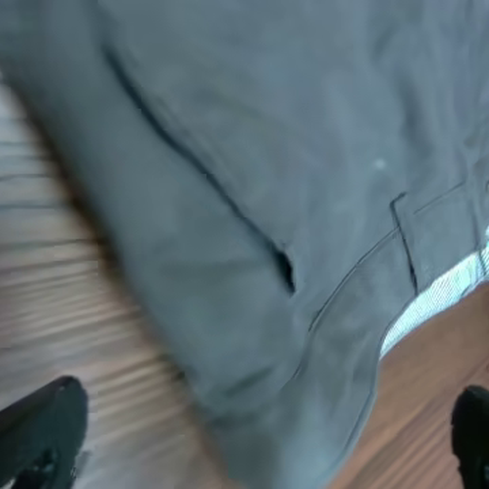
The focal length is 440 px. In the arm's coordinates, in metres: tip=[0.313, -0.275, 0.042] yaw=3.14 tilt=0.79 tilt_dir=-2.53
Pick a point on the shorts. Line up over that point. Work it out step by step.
Shorts: pixel (285, 177)
Where the gripper would land: (159, 349)
Error right in the image ≈ 0.049 m
Error up in the image ≈ 0.057 m
Image right, in the arm's axes = (cos(yaw), sin(yaw)) = (cos(3.14), sin(3.14)) = (-1.000, 0.002)
Image up, in the arm's axes = (-sin(yaw), cos(yaw)) = (-0.002, -1.000)
Move = error right * image right + error up * image up = 0.049 * (-1.000, 0.002) + 0.057 * (-0.002, -1.000) = (-0.049, -0.057) m
Target = tip + move = (0.313, -0.275) + (-0.049, -0.057) = (0.264, -0.332) m
Length of the move = sqrt((-0.049)^2 + (-0.057)^2) = 0.075 m
Already lined up (within 0.02 m)? 0.075 >= 0.02, so no
